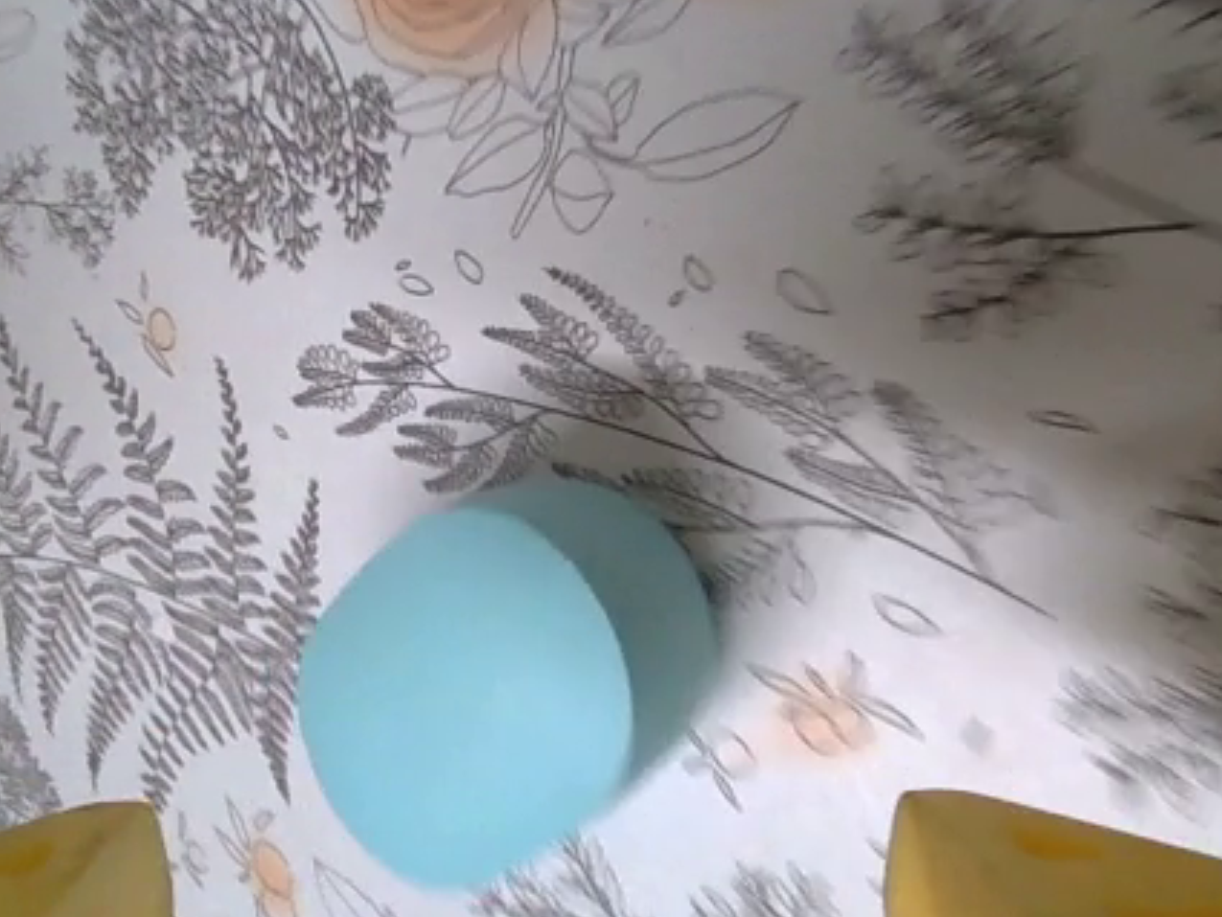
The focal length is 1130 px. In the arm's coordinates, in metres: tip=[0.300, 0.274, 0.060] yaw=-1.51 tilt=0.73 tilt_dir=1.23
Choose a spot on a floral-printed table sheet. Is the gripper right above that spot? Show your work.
Floral-printed table sheet: at (1197, 165)
Going straight down, the gripper lands at: (796, 663)
Offset right in the picture ≈ 0.036 m
Offset up in the picture ≈ 0.056 m
Picture right, in the arm's axes = (cos(yaw), sin(yaw)) = (cos(-1.51), sin(-1.51)) = (0.061, -0.998)
Picture up, in the arm's axes = (-sin(yaw), cos(yaw)) = (0.998, 0.061)
Move = offset right · picture right + offset up · picture up = 0.036 · (0.061, -0.998) + 0.056 · (0.998, 0.061) = (0.058, -0.033) m
Goal = tip + move = (0.300, 0.274) + (0.058, -0.033) = (0.358, 0.241) m
Length of the move = √(0.058² + (-0.033)²) = 0.067 m
Lined up (within 0.02 m)? 0.067 ≥ 0.02, so no
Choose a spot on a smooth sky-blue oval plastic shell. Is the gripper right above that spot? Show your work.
Smooth sky-blue oval plastic shell: at (501, 682)
Going straight down, the gripper lands at: (796, 663)
Offset right in the picture ≈ -0.022 m
Offset up in the picture ≈ 0.001 m
Picture right, in the arm's axes = (cos(yaw), sin(yaw)) = (cos(-1.51), sin(-1.51)) = (0.061, -0.998)
Picture up, in the arm's axes = (-sin(yaw), cos(yaw)) = (0.998, 0.061)
Move = offset right · picture right + offset up · picture up = -0.022 · (0.061, -0.998) + 0.001 · (0.998, 0.061) = (0.000, 0.022) m
Goal = tip + move = (0.300, 0.274) + (0.000, 0.022) = (0.300, 0.296) m
Length of the move = √(0.000² + 0.022²) = 0.022 m
Lined up (within 0.02 m)? 0.022 ≥ 0.02, so no
